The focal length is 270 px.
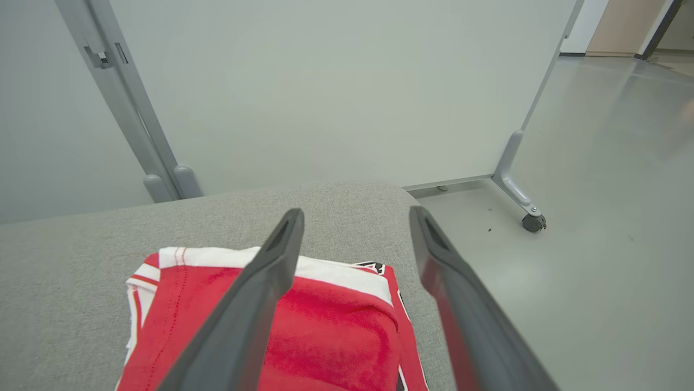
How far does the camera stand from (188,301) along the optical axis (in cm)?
16.7

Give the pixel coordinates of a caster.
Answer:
[534, 221]

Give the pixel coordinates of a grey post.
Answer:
(124, 98)

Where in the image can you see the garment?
(335,331)
